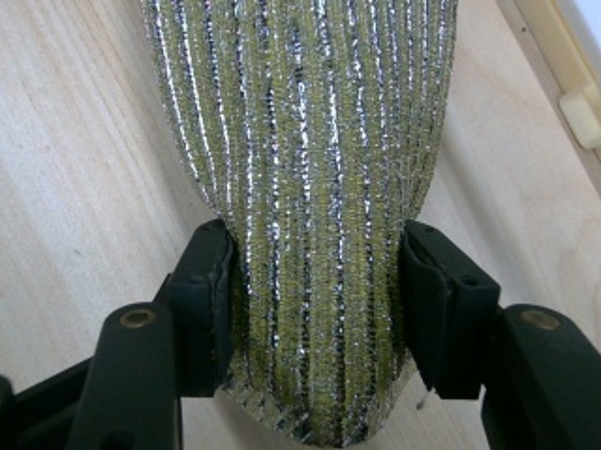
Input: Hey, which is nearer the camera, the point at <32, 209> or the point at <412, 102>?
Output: I'd say the point at <412, 102>.
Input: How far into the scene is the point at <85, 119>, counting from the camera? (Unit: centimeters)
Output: 11.4 cm.
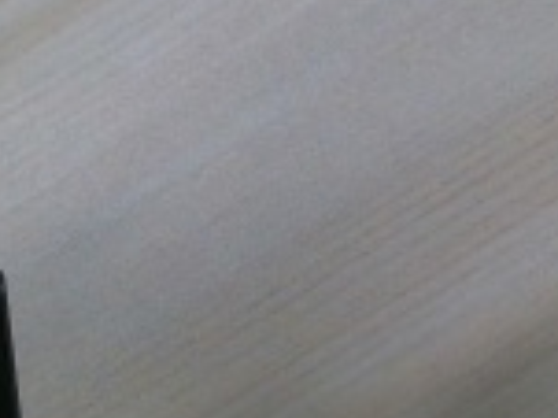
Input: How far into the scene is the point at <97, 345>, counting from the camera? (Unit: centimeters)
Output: 13.4 cm.
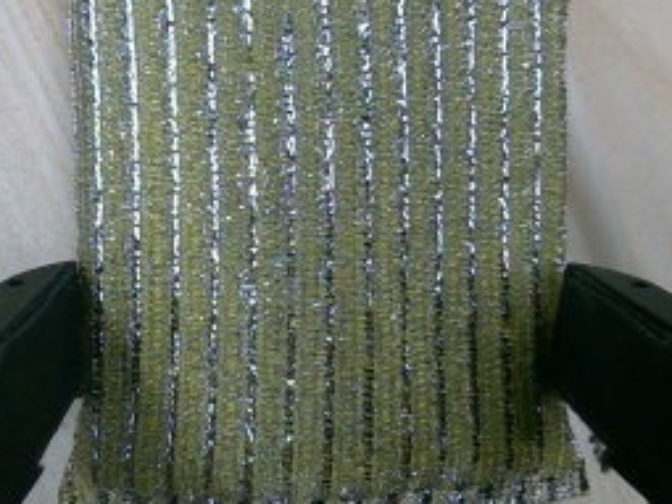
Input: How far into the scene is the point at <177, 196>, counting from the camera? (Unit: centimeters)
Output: 8.3 cm.
